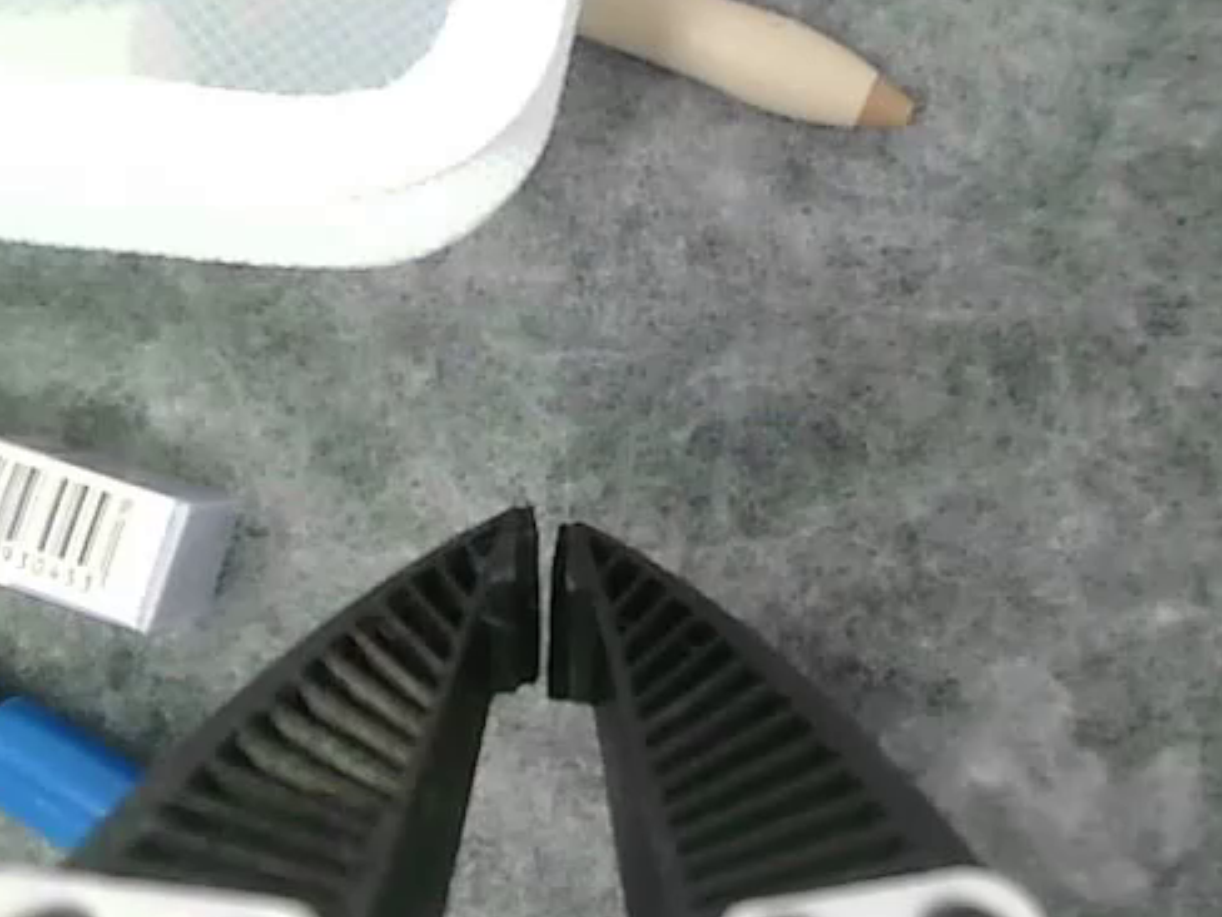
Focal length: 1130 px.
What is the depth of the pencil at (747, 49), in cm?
13.1
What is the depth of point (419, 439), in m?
0.142
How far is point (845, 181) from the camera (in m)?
0.137
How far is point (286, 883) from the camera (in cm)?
8.1
